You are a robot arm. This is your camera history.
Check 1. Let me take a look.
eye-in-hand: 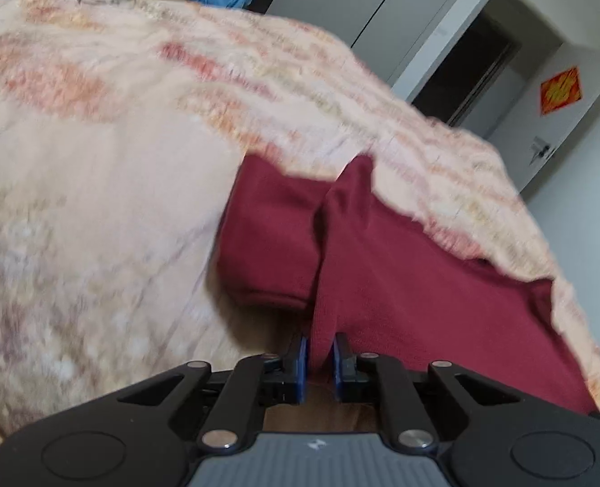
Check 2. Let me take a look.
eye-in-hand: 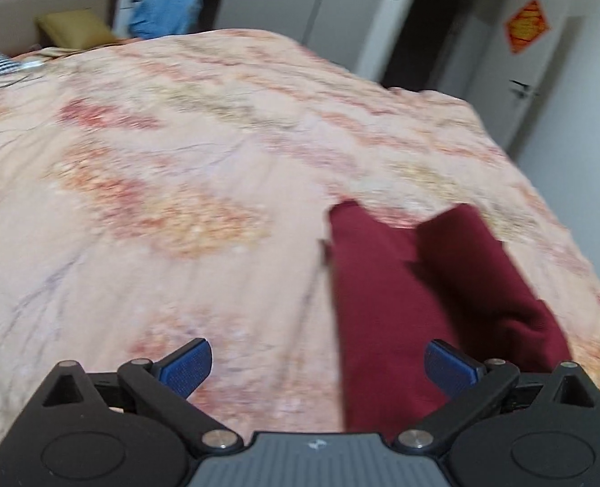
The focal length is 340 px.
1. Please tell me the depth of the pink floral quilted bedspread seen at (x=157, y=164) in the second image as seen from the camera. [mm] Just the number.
386
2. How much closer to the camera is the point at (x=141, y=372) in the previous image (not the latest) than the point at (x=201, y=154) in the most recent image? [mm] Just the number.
284
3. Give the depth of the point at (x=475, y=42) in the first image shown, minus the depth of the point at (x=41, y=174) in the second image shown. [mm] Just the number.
2991
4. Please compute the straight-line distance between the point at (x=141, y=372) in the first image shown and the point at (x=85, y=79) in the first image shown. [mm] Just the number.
315
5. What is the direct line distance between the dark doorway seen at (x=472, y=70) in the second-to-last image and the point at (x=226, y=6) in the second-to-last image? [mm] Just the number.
3203
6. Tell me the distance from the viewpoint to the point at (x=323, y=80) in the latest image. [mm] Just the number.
1139
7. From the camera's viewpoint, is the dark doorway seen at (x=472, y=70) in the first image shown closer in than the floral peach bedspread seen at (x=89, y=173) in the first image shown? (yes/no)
No.
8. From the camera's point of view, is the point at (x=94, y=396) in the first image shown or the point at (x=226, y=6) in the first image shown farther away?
point at (x=226, y=6) in the first image shown
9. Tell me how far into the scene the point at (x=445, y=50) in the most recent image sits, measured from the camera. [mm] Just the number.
3482
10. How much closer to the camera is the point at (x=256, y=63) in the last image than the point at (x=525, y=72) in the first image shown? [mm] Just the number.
1843
